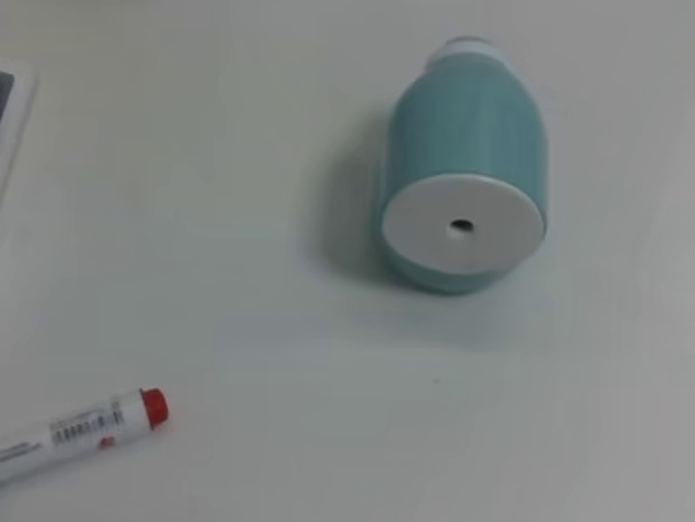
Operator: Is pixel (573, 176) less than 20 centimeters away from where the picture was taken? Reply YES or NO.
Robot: NO
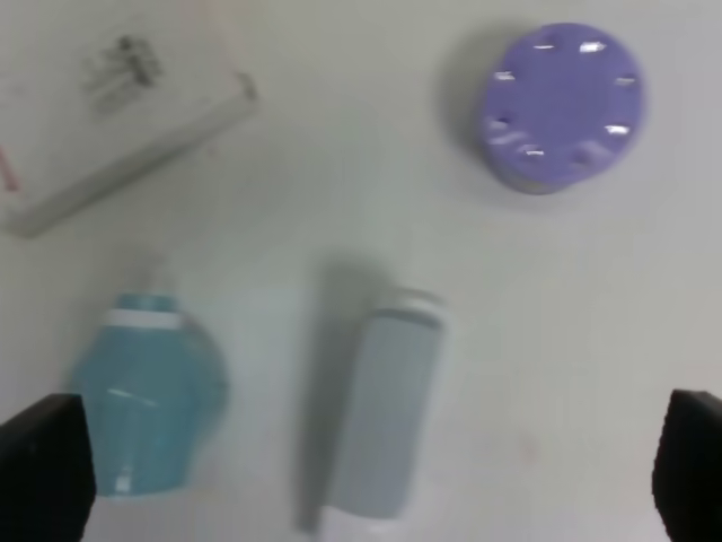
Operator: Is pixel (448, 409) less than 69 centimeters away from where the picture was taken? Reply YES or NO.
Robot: YES
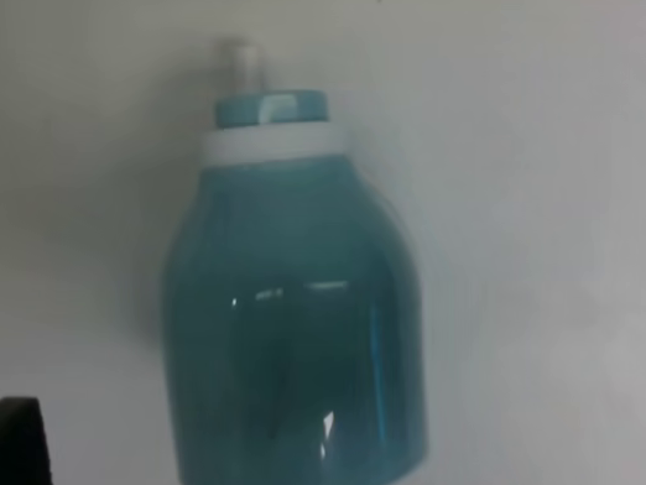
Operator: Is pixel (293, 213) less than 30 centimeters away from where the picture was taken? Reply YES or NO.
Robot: YES
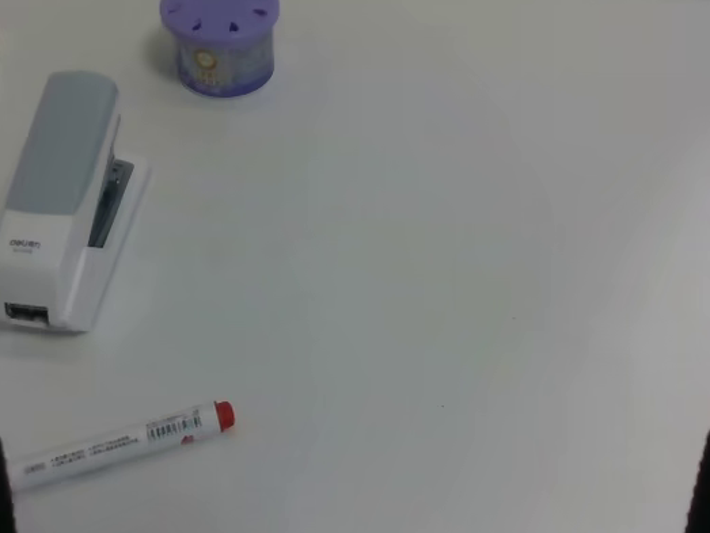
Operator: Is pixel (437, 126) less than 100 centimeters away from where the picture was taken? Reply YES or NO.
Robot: YES
